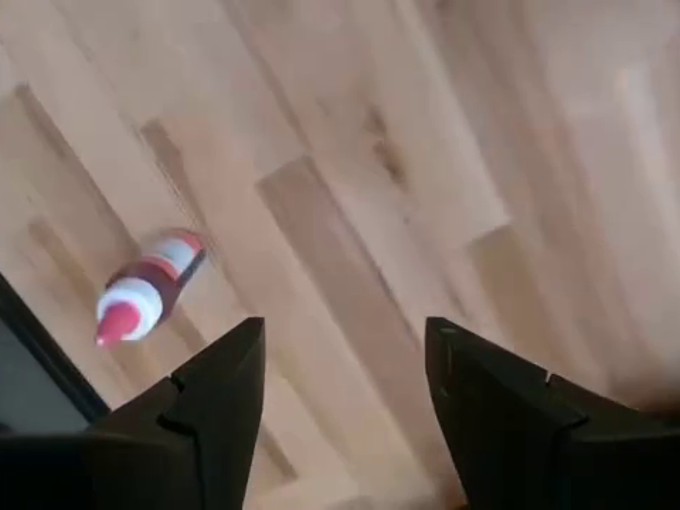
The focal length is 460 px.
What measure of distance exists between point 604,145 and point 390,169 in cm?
13.1

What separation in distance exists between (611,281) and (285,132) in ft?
0.781

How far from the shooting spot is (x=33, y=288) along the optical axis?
29.8cm

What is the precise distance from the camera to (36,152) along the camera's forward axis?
0.893 feet

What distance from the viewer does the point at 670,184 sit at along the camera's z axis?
0.993 feet

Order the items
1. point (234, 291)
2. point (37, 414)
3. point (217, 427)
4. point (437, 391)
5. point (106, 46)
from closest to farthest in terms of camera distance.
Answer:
point (217, 427), point (437, 391), point (106, 46), point (234, 291), point (37, 414)

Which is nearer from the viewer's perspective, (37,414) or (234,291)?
(234,291)

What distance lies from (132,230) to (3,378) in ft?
0.530

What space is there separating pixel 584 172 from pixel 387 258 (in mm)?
133

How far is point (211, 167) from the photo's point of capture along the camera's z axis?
0.924 ft

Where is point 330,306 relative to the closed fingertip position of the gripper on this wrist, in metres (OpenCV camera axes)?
(-0.009, 0.017, 0.206)

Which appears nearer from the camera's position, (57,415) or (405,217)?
(405,217)

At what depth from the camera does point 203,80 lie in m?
0.266

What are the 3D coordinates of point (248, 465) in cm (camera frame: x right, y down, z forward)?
(-1.8, 4.0, 8.7)

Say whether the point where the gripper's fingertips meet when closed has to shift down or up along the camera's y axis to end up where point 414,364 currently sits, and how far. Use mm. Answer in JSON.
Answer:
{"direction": "down", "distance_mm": 60}

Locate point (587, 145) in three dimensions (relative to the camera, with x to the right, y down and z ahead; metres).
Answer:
(0.150, -0.067, 0.292)

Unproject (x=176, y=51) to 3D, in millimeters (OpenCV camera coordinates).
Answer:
(-96, -119, 261)

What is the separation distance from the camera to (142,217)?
289 millimetres

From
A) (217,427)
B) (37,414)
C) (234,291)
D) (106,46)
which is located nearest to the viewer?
(217,427)

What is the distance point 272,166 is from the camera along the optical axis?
284 millimetres

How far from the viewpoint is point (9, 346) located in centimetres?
31.3

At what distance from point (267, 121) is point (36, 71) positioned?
140mm

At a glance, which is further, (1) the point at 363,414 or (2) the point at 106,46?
(1) the point at 363,414

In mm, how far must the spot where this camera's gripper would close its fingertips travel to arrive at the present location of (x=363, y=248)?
196

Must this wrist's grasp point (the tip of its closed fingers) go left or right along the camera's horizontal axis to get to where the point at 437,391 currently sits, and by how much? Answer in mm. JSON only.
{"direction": "right", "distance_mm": 18}

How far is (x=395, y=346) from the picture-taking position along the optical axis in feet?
1.076

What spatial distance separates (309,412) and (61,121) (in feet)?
0.849
